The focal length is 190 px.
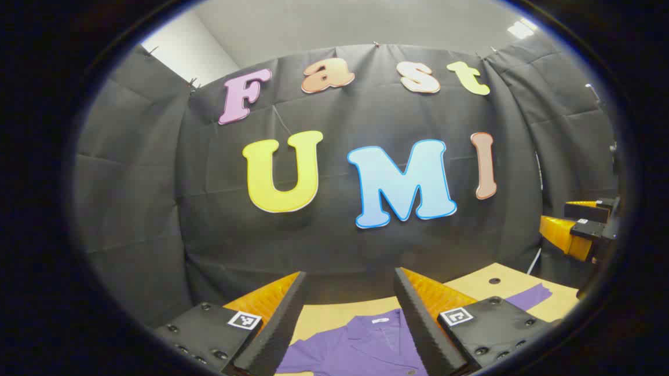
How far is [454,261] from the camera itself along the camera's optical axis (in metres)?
0.628

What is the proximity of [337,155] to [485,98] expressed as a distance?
0.885 m

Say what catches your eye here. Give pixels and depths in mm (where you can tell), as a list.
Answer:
- purple collared button-front shirt [359, 352]
- tan wooden counter [336, 312]: 578 mm

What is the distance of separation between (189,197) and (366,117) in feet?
3.244

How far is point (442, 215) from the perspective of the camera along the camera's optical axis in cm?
64.2

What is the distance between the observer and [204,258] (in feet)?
2.381

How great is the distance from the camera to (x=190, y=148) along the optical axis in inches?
31.91

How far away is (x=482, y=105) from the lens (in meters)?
0.635

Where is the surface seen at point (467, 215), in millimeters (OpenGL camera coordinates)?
(563, -133, -636)

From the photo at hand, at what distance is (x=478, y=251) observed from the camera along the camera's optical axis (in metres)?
0.621

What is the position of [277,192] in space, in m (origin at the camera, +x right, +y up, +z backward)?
(-0.234, -0.020, -0.731)

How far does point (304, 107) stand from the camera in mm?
749

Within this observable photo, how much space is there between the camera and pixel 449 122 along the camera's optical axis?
0.653 m

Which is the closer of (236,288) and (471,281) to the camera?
(471,281)

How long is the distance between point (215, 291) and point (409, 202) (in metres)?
1.118

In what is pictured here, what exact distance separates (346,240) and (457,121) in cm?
76.5
